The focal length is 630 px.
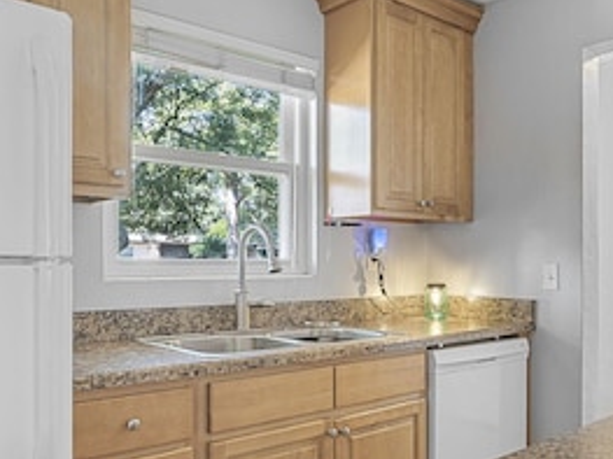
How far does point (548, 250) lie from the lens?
2.81 metres

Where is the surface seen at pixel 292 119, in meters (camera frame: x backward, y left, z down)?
(-2.96, 0.05, -0.49)

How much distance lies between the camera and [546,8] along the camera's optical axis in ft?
9.56

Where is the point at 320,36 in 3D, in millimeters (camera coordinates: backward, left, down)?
(-3009, -83, -876)

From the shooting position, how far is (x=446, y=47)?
3.08 metres

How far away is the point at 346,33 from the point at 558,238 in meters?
1.33

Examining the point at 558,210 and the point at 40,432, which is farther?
the point at 558,210

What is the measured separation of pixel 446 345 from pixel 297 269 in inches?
31.4

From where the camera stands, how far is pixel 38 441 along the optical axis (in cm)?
127

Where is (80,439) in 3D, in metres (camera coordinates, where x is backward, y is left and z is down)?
(-1.60, 0.56, 0.53)

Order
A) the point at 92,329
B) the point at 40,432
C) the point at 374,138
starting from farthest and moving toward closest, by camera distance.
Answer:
the point at 374,138, the point at 92,329, the point at 40,432

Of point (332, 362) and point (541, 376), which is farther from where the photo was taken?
point (541, 376)

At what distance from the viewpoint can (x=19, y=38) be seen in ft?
4.33

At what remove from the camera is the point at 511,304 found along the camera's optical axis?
2920mm

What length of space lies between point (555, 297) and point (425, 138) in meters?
0.95

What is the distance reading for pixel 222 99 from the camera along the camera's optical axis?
2.76 meters

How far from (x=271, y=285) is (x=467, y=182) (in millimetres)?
1127

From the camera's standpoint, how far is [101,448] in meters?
1.63

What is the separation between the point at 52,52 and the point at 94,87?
67 centimetres

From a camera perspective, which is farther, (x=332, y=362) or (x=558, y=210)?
(x=558, y=210)

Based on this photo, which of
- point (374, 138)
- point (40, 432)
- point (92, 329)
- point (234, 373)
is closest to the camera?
point (40, 432)

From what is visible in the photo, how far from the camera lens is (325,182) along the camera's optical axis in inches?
117

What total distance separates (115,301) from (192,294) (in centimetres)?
30
